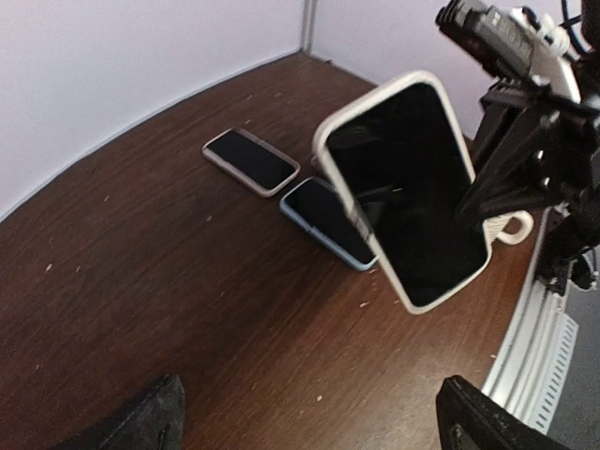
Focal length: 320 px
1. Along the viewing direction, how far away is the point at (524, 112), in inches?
Its depth is about 5.9 inches.
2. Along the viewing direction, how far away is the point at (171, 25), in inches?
Its depth is about 18.4 inches.
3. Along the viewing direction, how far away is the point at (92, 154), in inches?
Its depth is about 18.5 inches.
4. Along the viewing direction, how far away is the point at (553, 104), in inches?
Its depth is about 5.4 inches.
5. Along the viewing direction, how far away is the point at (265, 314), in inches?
Its depth is about 13.7 inches.
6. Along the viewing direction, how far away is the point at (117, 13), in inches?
Its depth is about 14.7 inches.
